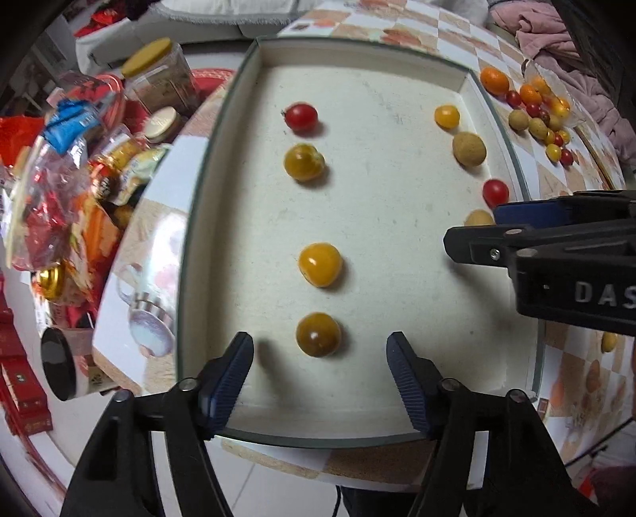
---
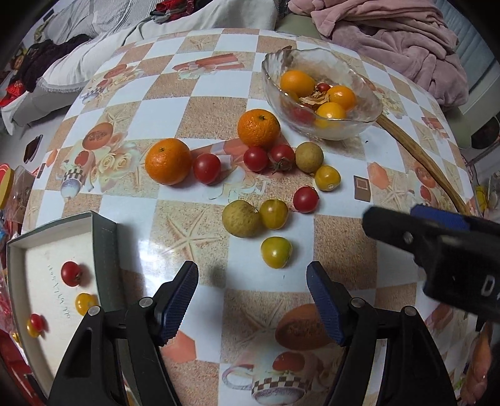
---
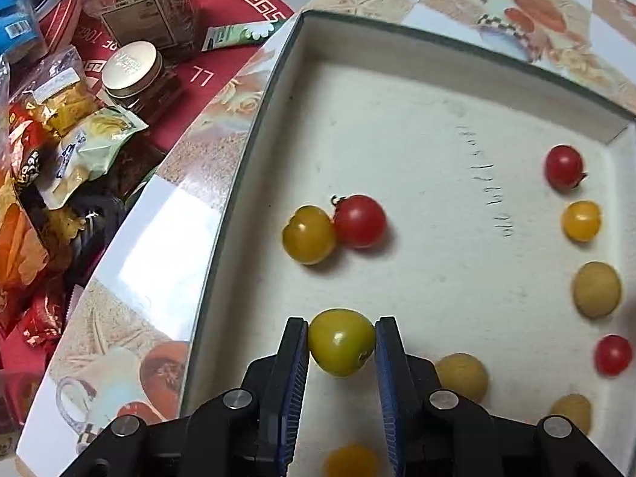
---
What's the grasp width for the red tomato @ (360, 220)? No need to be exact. 2 cm.
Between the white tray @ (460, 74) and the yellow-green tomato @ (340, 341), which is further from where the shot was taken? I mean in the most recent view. The white tray.
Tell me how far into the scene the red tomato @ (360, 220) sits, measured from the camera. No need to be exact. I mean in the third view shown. 15 cm.
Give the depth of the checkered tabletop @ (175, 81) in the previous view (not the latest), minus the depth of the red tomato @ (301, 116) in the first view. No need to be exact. 6 cm.
